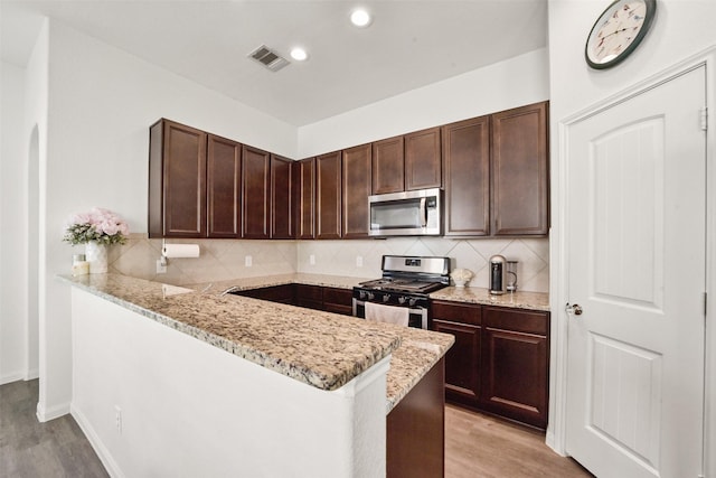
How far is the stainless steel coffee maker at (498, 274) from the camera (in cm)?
236.5
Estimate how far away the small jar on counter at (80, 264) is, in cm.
213.9
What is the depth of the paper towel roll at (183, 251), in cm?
268.8
